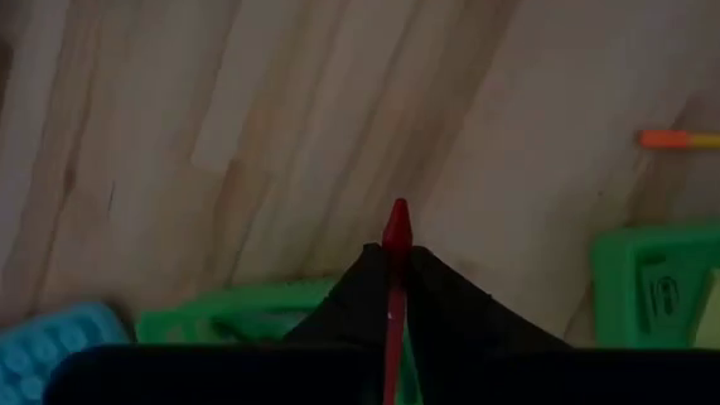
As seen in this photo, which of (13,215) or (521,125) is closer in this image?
(521,125)

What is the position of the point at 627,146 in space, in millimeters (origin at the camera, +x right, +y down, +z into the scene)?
(154, -32, 231)

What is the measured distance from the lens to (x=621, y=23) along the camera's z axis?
219 mm

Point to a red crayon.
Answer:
(397, 227)

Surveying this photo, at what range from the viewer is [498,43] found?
0.22 m

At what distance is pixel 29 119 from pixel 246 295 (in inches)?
6.70

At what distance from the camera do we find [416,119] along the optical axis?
23.4 cm

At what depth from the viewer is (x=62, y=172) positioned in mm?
249

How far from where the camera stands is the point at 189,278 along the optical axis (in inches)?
10.20

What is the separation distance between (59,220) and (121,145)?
0.211ft

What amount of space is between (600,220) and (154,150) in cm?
27.0

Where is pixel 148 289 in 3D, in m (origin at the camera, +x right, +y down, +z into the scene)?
(-0.135, 0.056, 0.262)

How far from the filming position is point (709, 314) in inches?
9.41

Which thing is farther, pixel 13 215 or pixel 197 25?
pixel 13 215

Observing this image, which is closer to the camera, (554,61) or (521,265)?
(554,61)

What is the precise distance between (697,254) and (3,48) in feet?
1.40

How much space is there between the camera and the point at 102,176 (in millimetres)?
248

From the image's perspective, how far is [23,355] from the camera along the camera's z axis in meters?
0.24
